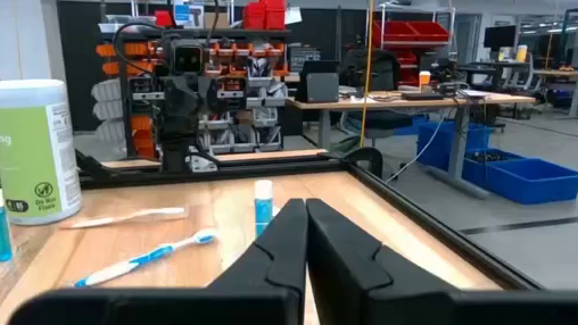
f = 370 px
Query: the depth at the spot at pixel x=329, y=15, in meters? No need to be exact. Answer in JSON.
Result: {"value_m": 4.8}
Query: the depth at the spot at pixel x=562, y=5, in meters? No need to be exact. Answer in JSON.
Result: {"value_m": 5.4}
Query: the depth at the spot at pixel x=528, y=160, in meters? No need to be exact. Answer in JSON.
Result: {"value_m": 2.9}
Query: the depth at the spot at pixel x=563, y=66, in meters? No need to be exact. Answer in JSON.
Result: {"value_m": 5.4}
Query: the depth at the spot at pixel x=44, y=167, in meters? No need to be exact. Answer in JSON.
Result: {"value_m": 0.5}
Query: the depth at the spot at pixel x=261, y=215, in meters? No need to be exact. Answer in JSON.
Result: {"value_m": 0.5}
